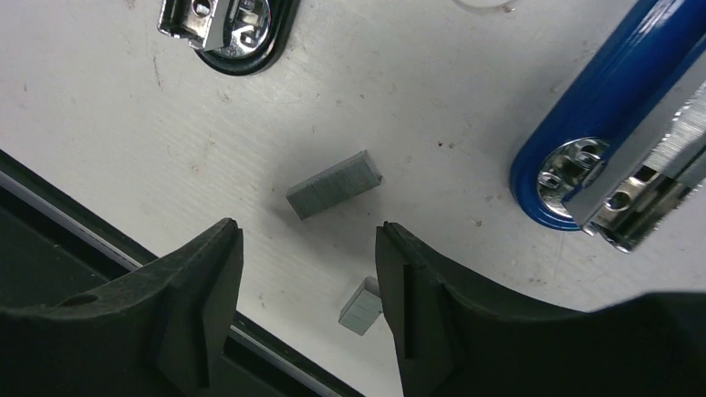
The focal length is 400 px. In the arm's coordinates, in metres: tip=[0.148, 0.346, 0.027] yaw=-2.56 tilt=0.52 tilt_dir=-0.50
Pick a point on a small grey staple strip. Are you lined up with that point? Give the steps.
Small grey staple strip: at (349, 178)
Where the gripper would land: (314, 214)
Error right in the picture ≈ 0.013 m
Error up in the picture ≈ 0.018 m
Picture right, in the arm's axes = (cos(yaw), sin(yaw)) = (cos(-2.56), sin(-2.56)) = (-0.836, -0.549)
Picture up, in the arm's axes = (-sin(yaw), cos(yaw)) = (0.549, -0.836)
Move = error right × picture right + error up × picture up = 0.013 × (-0.836, -0.549) + 0.018 × (0.549, -0.836) = (-0.001, -0.022) m
New position = tip + move = (0.148, 0.346) + (-0.001, -0.022) = (0.147, 0.324) m
Length of the move = √((-0.001)² + (-0.022)²) = 0.022 m
Lined up (within 0.02 m)? 0.022 ≥ 0.02, so no
